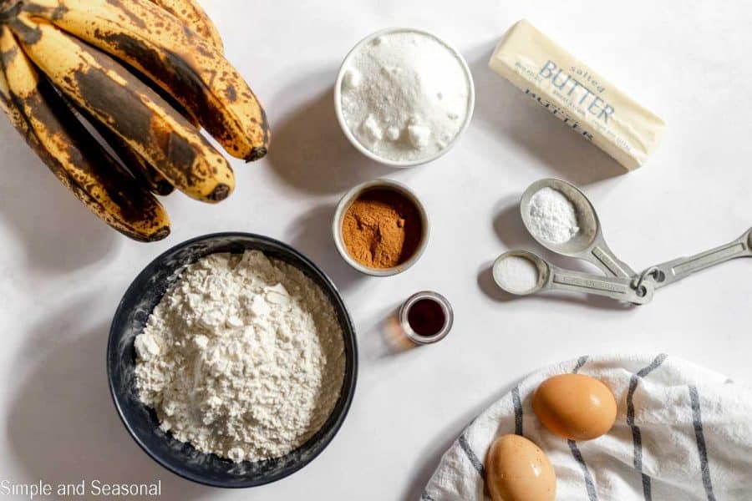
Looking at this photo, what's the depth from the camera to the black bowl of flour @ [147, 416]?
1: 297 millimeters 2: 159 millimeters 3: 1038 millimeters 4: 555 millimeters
4
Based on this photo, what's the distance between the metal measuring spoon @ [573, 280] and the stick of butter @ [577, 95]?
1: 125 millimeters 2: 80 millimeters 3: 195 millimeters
1
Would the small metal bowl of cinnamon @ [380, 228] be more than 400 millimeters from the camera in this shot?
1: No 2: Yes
2
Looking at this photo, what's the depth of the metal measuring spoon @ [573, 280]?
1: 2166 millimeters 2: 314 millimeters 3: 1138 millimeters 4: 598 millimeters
4
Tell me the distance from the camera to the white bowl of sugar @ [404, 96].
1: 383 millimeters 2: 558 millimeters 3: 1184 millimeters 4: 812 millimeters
2
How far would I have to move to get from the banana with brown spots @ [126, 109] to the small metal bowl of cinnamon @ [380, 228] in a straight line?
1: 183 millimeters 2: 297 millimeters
1
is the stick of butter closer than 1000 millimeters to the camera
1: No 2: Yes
2
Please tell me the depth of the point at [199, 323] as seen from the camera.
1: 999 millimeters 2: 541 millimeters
2
